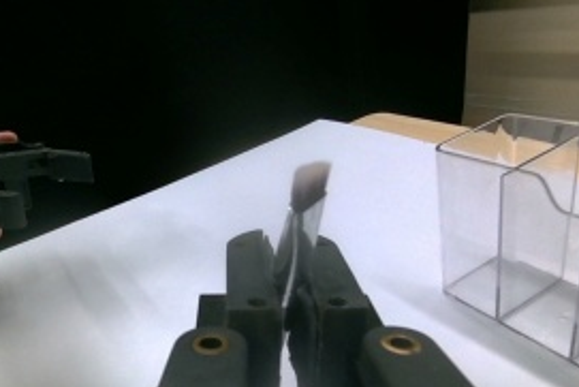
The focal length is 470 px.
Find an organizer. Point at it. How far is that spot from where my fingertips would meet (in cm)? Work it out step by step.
Where the fingertips would meet: pixel (272, 267), depth: about 11.2 cm
Organizer: pixel (548, 208), depth: about 20.7 cm
Forward = object depth - fingertip depth = 20.7 - 11.2 = 9.5 cm
Right of the fingertips: about 13.1 cm
Down from the fingertips: about -2.1 cm
Straight-line distance = sqrt(forward^2 + right^2 + down^2) = sqrt(9.5^2 + 13.1^2 + (-2.1)^2) = 16.3 cm
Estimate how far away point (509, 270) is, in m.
0.243
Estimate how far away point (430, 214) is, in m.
0.383
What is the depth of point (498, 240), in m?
0.240
